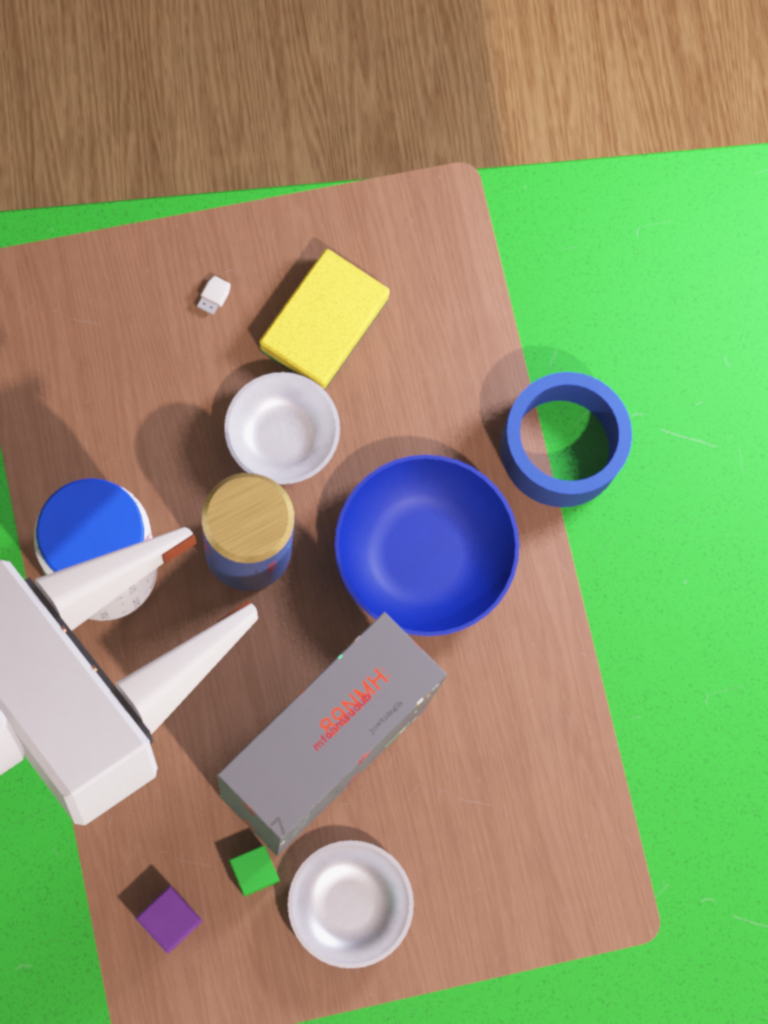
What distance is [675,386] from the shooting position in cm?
171.0

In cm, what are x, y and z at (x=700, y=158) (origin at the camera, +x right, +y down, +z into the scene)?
(25.6, -28.6, 175.2)

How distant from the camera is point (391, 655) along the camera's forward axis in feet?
4.764

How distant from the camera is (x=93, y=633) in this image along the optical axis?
5.384 ft

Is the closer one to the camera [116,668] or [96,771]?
[96,771]

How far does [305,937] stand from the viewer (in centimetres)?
158.5

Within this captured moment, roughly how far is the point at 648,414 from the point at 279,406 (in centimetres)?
29.0

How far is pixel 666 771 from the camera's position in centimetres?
164.5

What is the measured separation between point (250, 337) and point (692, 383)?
0.351 meters

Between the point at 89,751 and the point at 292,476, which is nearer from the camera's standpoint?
the point at 89,751

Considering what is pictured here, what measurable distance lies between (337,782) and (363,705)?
5.4 centimetres

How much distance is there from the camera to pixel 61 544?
1.508m

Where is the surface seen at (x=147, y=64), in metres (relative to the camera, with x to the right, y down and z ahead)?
(-0.298, -0.563, 2.723)

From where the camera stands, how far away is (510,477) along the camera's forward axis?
1682mm

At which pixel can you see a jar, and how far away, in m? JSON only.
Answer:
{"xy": [92, 533], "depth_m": 1.511}

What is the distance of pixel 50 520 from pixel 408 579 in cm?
29.6

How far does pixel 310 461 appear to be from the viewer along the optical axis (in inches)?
65.71

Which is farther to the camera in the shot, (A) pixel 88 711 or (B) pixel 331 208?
(B) pixel 331 208
